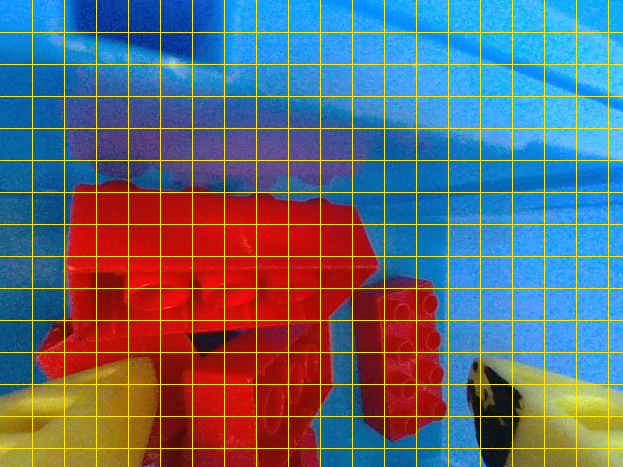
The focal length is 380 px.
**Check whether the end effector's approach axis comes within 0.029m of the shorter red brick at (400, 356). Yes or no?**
No.

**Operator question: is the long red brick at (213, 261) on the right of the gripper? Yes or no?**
No.

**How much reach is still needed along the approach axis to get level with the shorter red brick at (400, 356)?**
0.052m.

